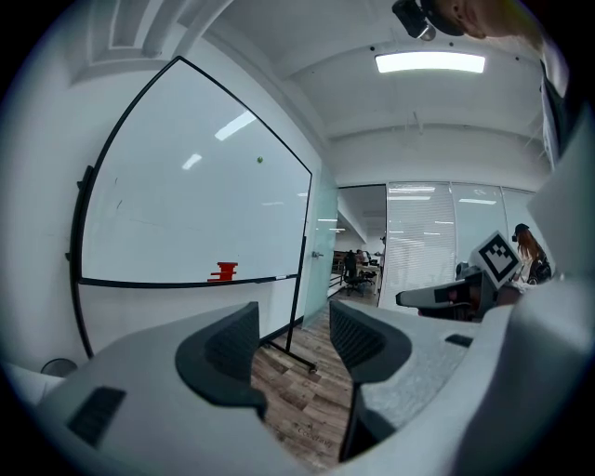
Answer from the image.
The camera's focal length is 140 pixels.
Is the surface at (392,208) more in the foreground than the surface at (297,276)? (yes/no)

no

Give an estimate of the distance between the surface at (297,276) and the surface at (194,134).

108.2 cm

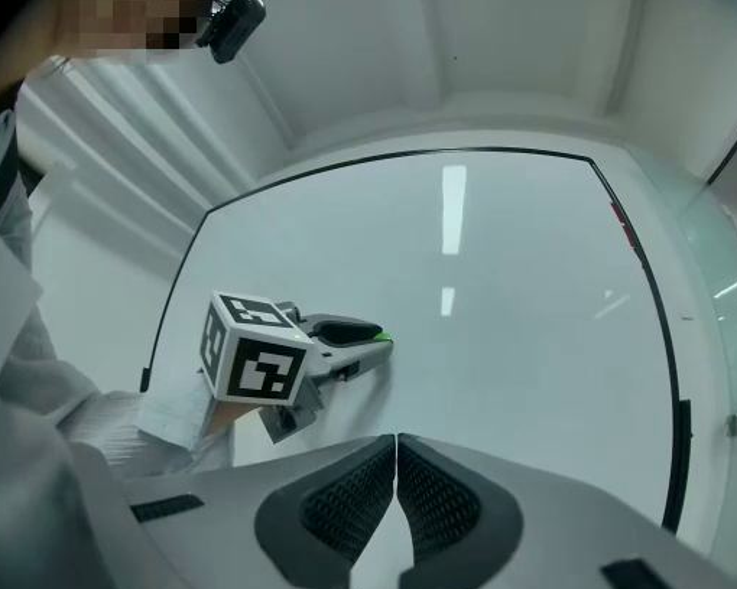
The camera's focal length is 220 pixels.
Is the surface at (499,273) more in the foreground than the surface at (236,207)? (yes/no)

yes

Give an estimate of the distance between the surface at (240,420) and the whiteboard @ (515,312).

48.4 cm

